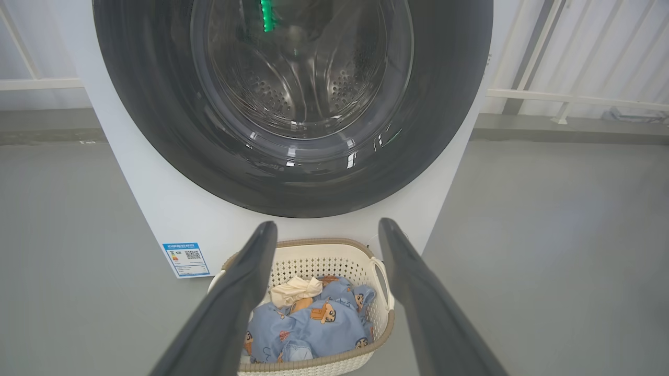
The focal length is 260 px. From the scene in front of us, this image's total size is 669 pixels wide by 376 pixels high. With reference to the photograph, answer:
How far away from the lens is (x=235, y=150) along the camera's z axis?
1.284 ft

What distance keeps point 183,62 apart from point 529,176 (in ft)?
4.141

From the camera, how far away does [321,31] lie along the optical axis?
1.210 ft

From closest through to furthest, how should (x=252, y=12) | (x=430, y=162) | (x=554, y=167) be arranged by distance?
(x=252, y=12) < (x=430, y=162) < (x=554, y=167)

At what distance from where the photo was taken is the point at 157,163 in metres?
0.395

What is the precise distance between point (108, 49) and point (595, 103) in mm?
2075

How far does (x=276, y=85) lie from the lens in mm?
409

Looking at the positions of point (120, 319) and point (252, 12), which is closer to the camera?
point (252, 12)

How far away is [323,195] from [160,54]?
11.39 inches

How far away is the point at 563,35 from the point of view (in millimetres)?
1206

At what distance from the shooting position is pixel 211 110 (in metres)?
0.368

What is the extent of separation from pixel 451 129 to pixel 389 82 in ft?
0.383

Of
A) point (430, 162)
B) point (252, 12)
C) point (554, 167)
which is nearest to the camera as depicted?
point (252, 12)

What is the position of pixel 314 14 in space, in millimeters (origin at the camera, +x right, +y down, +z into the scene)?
(-26, -229, 353)

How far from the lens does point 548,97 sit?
1.379 m

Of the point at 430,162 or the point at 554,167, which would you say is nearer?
the point at 430,162

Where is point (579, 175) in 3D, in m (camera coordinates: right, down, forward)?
(1.073, -0.030, 1.105)

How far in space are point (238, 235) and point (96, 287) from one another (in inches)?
14.03

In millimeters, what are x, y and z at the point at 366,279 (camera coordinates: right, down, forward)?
(64, 191, 511)

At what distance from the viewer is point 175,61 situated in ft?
1.043

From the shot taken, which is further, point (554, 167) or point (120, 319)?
point (554, 167)

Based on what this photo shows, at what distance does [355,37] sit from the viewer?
0.373 metres
